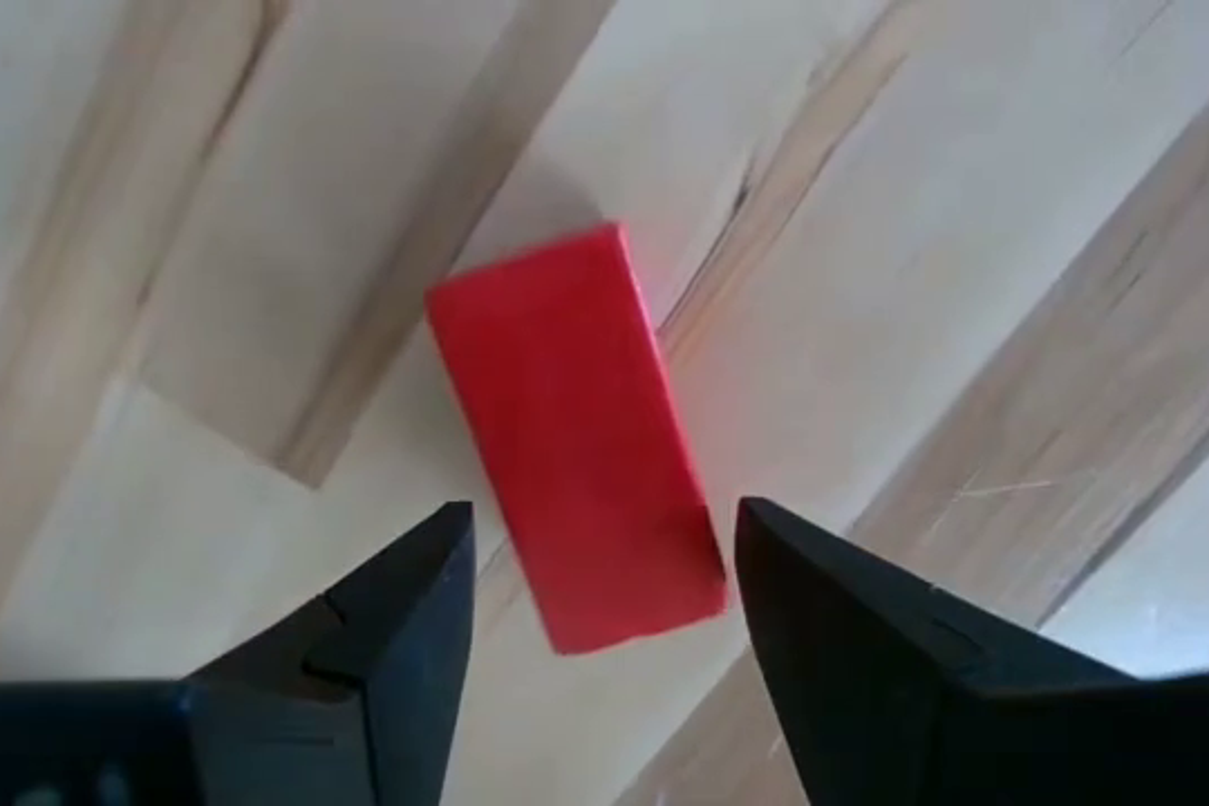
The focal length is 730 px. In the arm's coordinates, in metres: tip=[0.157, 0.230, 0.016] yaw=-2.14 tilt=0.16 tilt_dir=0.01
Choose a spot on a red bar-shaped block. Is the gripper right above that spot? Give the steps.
Red bar-shaped block: at (583, 435)
Where the gripper would land: (613, 529)
Gap right in the picture: about -0.004 m
Gap up in the picture: about 0.015 m
Picture right, in the arm's axes = (cos(yaw), sin(yaw)) = (cos(-2.14), sin(-2.14)) = (-0.539, -0.842)
Picture up, in the arm's axes = (-sin(yaw), cos(yaw)) = (0.842, -0.539)
Move = gap right * picture right + gap up * picture up = -0.004 * (-0.539, -0.842) + 0.015 * (0.842, -0.539) = (0.015, -0.005) m
Target = tip + move = (0.157, 0.230) + (0.015, -0.005) = (0.172, 0.225) m
Distance to move = sqrt(0.015^2 + (-0.005)^2) = 0.016 m
Lined up (within 0.02 m)? 0.016 < 0.02, so yes
